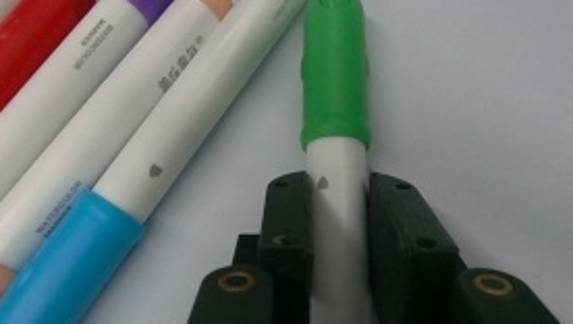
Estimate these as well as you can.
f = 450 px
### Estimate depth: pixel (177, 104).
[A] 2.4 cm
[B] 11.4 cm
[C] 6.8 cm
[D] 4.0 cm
[B] 11.4 cm

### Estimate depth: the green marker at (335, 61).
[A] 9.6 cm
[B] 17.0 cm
[A] 9.6 cm

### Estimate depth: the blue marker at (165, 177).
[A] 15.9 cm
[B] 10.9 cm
[B] 10.9 cm

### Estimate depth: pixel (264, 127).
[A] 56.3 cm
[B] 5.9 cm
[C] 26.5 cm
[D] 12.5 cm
[D] 12.5 cm

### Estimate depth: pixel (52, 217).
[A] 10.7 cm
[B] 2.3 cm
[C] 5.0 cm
[A] 10.7 cm

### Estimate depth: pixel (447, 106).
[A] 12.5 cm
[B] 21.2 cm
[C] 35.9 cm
[A] 12.5 cm

